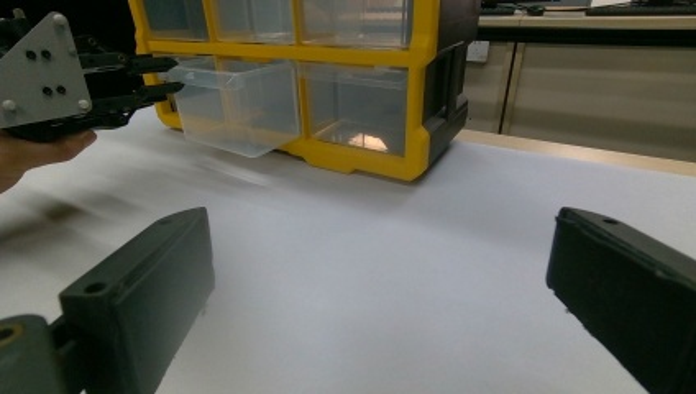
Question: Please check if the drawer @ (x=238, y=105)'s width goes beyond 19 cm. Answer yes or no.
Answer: No

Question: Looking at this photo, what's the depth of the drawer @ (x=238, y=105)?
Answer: About 30.8 cm from the camera.

